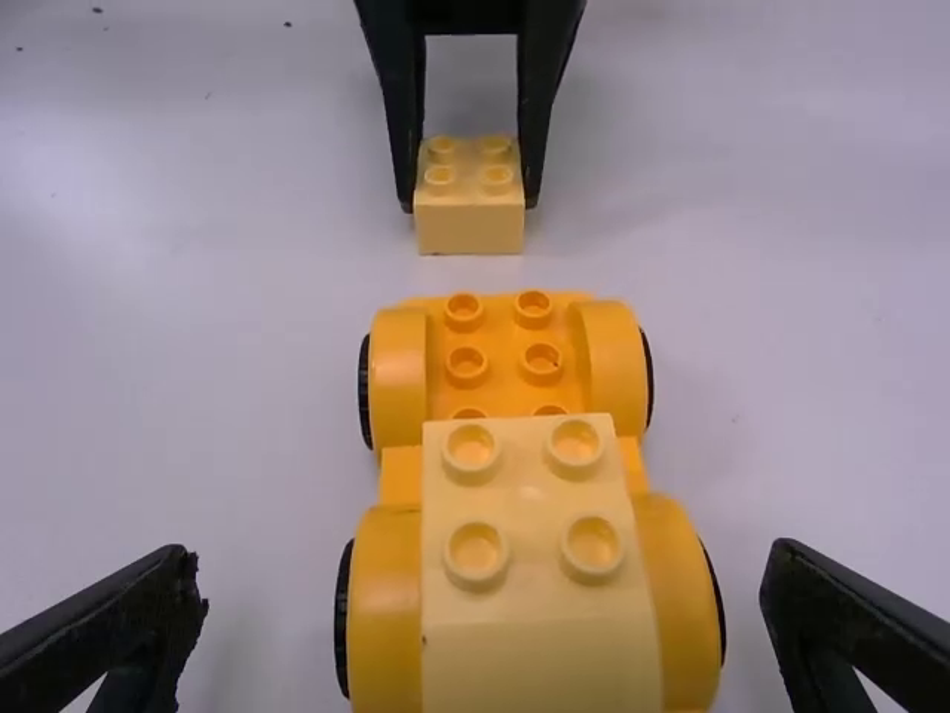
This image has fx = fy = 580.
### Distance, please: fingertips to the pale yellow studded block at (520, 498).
0.016 m

